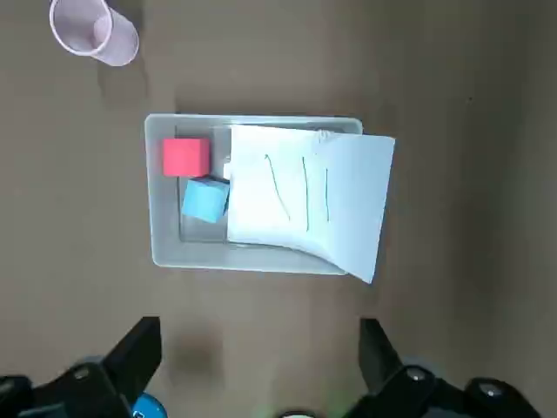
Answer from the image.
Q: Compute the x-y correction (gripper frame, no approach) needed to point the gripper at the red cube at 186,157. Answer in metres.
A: 0.150 metres to the left, 0.092 metres up
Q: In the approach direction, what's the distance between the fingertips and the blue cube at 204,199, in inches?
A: 16.2 inches
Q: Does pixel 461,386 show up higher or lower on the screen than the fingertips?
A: lower
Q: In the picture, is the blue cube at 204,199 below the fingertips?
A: no
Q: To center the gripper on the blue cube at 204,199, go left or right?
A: left
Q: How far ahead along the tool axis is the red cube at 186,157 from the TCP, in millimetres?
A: 402 millimetres
